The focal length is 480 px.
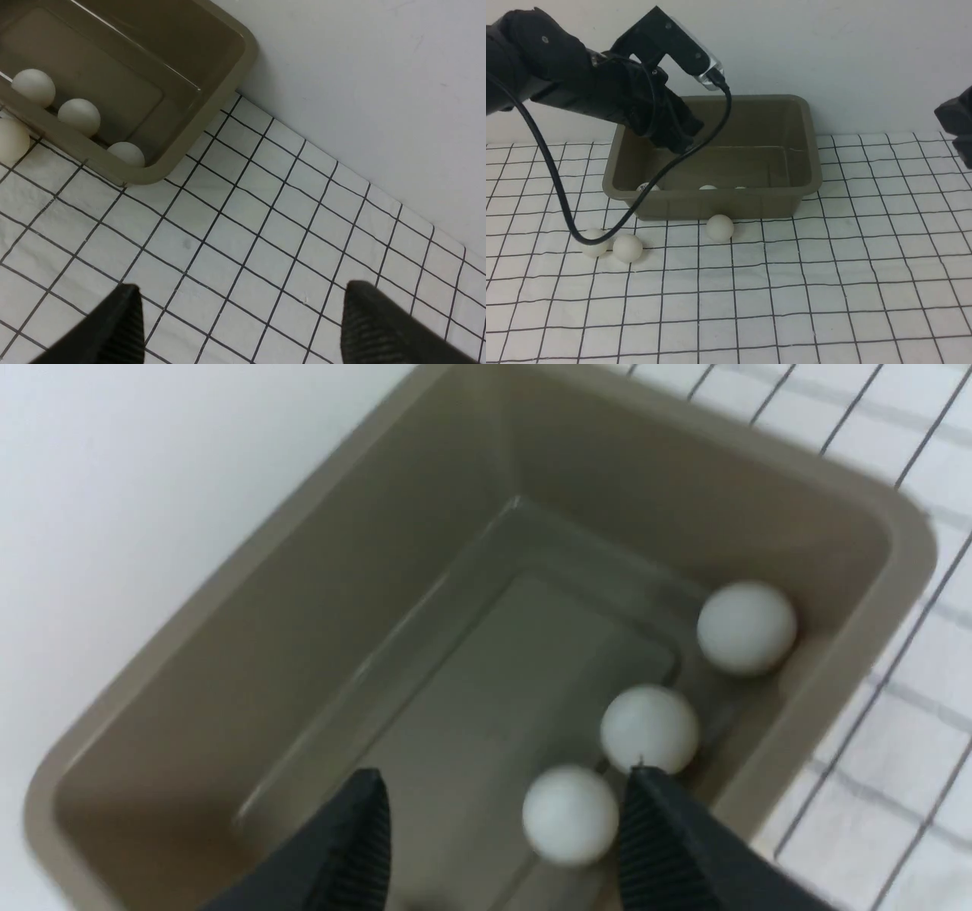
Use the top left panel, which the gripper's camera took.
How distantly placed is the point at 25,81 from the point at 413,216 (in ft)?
1.555

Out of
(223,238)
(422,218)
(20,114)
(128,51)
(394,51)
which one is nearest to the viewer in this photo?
(20,114)

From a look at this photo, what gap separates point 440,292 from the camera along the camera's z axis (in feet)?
1.895

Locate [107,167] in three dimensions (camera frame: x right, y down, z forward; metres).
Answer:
(-0.113, -0.012, 0.393)

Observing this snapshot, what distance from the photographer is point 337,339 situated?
0.502 metres

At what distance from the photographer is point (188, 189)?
0.515 metres

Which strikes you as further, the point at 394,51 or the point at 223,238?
the point at 223,238

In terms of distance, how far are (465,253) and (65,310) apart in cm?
48.4

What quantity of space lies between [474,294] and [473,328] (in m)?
0.043

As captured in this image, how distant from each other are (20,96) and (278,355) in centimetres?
33.7

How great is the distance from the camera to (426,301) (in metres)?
0.564

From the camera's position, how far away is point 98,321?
0.304 ft

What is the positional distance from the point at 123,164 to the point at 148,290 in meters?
0.130

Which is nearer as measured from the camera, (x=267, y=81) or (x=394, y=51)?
(x=394, y=51)

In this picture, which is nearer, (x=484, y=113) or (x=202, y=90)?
(x=484, y=113)

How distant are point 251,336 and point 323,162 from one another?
0.787 ft

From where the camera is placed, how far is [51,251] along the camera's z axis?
43.3cm

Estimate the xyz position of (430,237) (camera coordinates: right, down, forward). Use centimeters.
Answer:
(23.5, 7.0, 60.9)

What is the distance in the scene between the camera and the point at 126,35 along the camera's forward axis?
22.18 inches

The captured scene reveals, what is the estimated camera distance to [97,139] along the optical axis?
0.496 metres

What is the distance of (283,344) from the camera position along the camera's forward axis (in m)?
0.478

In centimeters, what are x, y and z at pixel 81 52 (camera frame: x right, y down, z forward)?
(-18.0, -14.5, 53.3)

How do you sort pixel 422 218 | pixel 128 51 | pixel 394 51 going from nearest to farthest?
pixel 394 51, pixel 128 51, pixel 422 218
